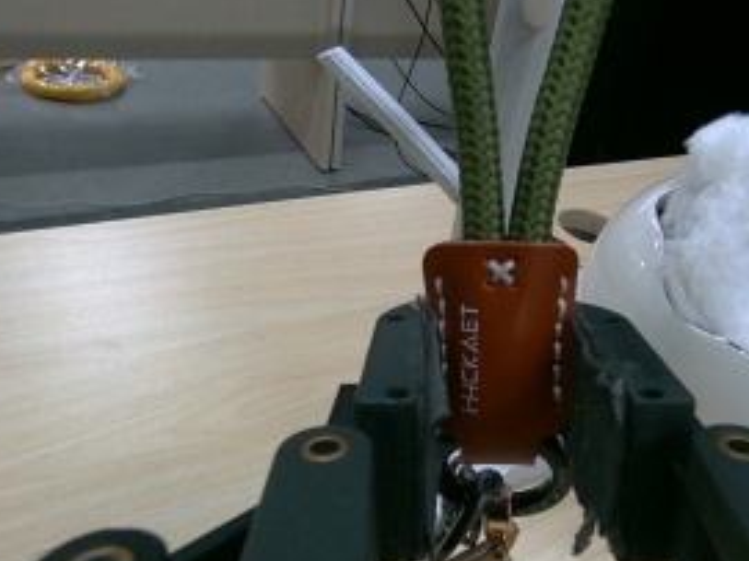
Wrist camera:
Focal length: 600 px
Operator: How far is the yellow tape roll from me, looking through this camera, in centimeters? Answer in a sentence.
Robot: The image puts the yellow tape roll at a depth of 164.9 cm.
